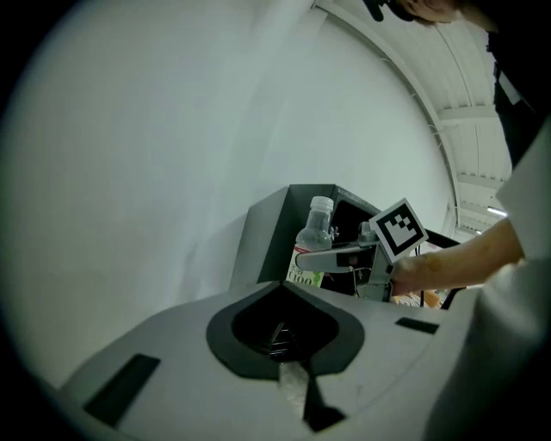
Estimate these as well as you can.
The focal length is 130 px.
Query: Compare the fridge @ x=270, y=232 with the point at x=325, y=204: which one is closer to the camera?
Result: The point at x=325, y=204.
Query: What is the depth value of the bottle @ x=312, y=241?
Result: 21.2 cm.
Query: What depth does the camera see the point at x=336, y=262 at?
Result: 17.3 cm.
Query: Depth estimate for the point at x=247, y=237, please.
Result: 67.6 cm.
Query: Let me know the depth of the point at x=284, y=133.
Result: 58.4 cm.
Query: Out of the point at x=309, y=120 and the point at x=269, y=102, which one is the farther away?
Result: The point at x=309, y=120.
